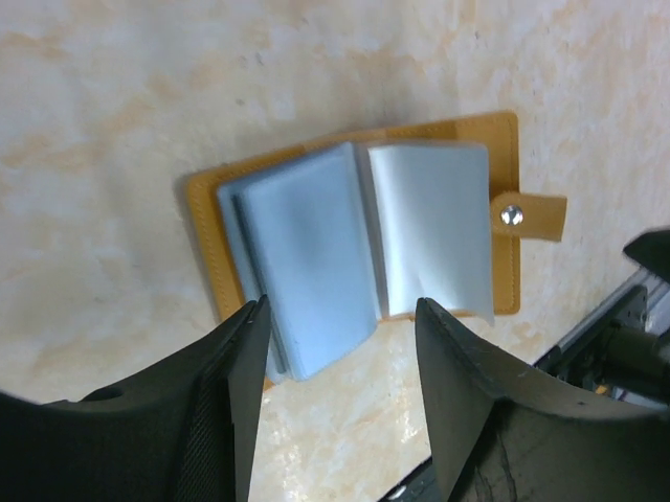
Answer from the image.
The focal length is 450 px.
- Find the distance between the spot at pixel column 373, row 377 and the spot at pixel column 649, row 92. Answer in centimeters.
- Roughly 40 centimeters in a straight line.
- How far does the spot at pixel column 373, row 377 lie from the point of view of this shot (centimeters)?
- The depth is 26 centimeters.
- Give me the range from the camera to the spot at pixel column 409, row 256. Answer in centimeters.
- It's roughly 23 centimeters from the lens.
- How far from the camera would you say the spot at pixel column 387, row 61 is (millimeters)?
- It's 223 millimeters away.
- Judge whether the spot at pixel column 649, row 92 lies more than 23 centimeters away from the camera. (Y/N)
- Y
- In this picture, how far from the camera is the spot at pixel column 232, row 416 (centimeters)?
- Roughly 10 centimeters.
